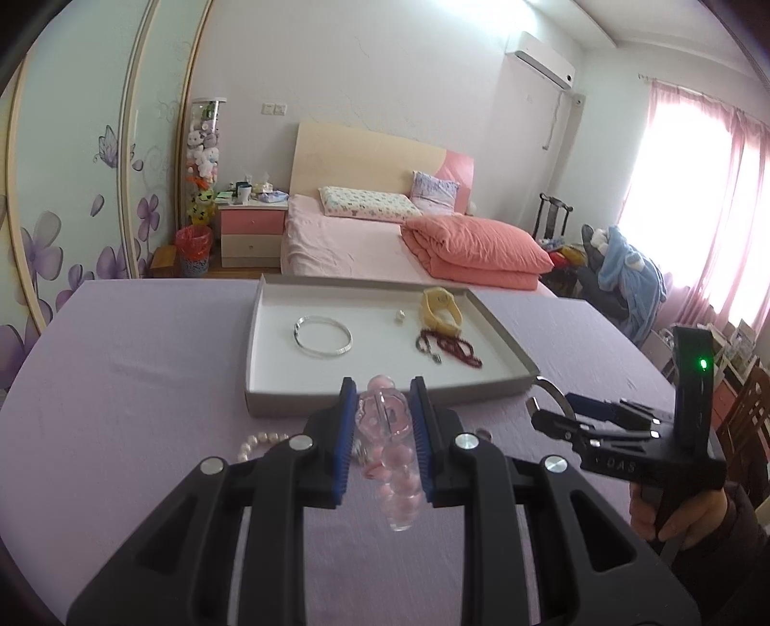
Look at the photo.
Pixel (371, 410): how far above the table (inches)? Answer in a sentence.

Its height is 5.1 inches.

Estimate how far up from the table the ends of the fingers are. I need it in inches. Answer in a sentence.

The tips are 4.9 inches up.

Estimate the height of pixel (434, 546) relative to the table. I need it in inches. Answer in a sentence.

It's 0.0 inches up.

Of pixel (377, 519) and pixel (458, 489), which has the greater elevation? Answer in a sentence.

Pixel (458, 489) is higher.

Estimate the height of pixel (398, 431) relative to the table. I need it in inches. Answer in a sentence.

It's 5.0 inches up.

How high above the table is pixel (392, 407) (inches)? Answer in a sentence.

It's 5.1 inches up.

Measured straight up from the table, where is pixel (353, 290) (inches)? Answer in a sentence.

It's 0.7 inches up.

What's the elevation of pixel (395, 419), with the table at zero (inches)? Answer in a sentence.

Its height is 5.1 inches.

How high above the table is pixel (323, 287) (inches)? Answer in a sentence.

Its height is 0.8 inches.

